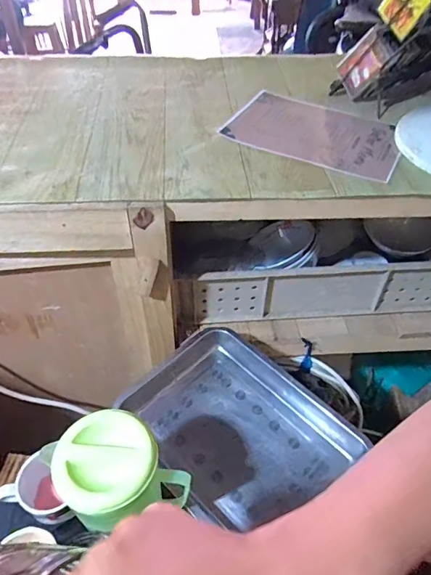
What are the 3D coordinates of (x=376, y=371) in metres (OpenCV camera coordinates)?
(0.489, 0.255, 1.343)

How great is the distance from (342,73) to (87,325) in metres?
0.706

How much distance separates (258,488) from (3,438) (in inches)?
24.86

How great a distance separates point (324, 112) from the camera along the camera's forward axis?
86.2 cm

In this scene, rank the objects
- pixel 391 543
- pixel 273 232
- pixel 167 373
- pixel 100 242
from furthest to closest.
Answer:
pixel 273 232, pixel 167 373, pixel 100 242, pixel 391 543

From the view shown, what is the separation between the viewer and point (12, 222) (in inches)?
25.00

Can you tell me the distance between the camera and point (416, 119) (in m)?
0.804

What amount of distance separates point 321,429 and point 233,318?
0.282 metres

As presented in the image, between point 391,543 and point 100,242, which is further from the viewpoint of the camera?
point 100,242

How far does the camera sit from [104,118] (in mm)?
810

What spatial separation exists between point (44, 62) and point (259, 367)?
84.8 cm

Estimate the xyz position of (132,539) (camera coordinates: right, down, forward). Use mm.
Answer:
(-33, 101, 177)

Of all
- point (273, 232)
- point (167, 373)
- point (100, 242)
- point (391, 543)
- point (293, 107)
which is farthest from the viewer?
point (273, 232)

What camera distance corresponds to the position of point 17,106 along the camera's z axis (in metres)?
0.847

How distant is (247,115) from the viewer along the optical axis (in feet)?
2.719

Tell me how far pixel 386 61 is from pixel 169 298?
584 millimetres

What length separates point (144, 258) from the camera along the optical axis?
685 millimetres

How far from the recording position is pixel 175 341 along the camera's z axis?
0.848 meters

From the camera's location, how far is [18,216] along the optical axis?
2.065 feet

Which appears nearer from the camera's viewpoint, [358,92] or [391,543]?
[391,543]

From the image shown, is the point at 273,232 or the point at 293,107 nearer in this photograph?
the point at 293,107

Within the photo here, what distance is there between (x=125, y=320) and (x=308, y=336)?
369mm

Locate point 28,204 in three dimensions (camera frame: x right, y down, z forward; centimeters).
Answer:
(-26.5, -11.8, 62.6)
